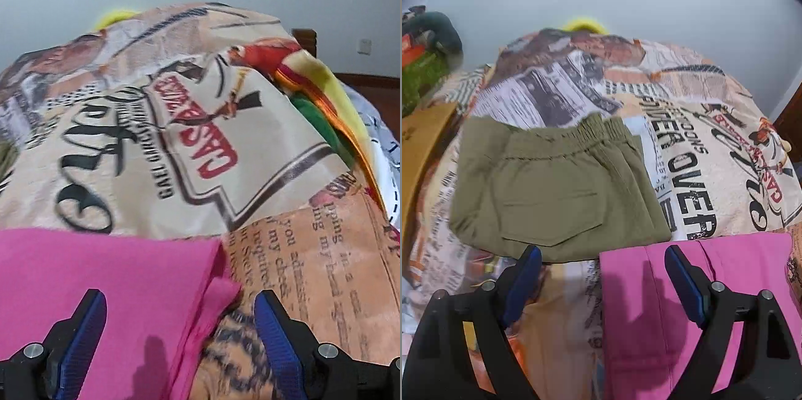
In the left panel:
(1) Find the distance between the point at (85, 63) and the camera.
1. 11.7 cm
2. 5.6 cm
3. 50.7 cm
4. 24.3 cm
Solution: 3.
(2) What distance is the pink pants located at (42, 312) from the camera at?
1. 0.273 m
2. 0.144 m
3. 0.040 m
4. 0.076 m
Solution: 2.
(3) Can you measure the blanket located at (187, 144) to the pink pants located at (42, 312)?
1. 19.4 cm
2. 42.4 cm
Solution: 1.
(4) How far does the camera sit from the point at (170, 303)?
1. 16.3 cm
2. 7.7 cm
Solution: 1.
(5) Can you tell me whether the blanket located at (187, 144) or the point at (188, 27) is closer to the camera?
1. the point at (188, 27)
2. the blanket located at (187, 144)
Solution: 2.
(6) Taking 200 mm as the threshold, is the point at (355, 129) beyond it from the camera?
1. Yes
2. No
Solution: 1.
